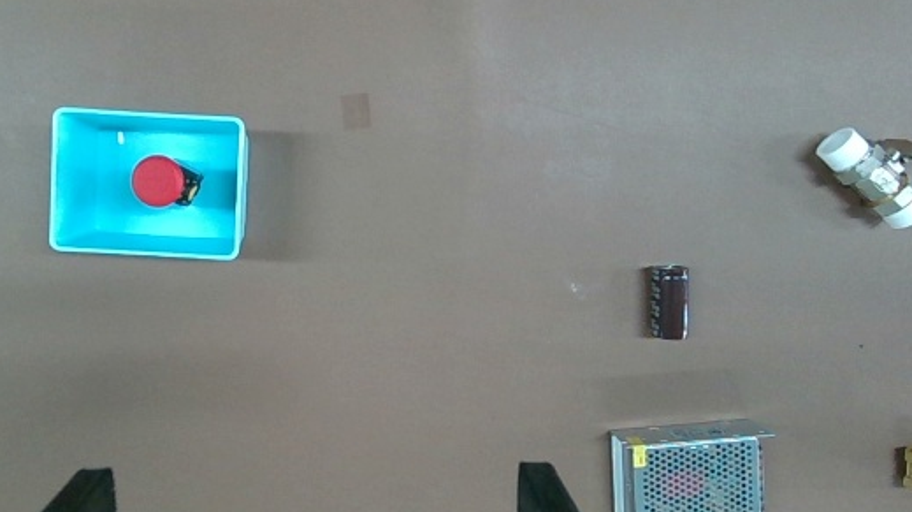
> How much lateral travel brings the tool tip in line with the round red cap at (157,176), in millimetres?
Around 144 mm left.
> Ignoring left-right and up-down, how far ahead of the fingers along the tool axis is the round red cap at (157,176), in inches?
Still 13.7 in.
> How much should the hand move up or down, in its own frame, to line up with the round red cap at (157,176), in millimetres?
Move the gripper 67 mm up.
